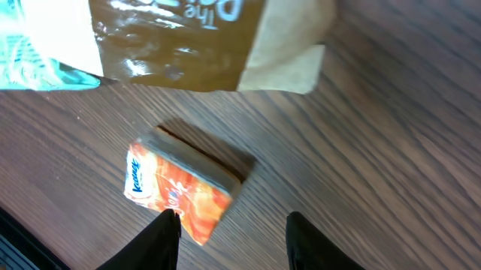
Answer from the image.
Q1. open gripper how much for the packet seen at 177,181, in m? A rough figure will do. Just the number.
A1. 0.05

